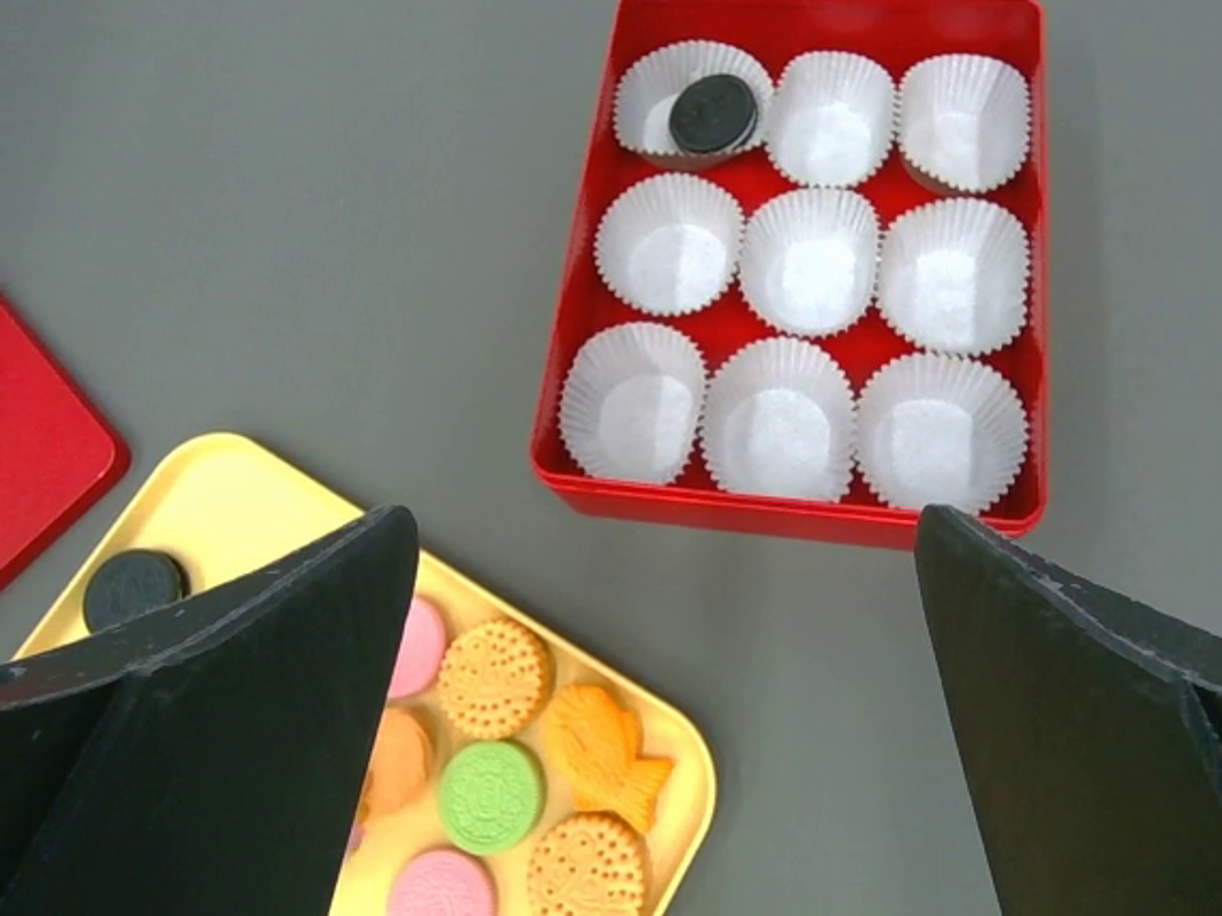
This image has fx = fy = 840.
Q: Stitching this image onto the right end of a panorama, would the tray @ (x=221, y=504) sit nearer the stitch line than the far edge?
A: yes
Q: If something struck the red box @ (x=895, y=28) on its right as seen in the photo, would the red box @ (x=895, y=28) move toward the edge or the middle of the frame?
A: the middle
Q: Would the red box @ (x=895, y=28) be cut away before the middle if you cropped the photo bit by bit from its right side?
A: yes
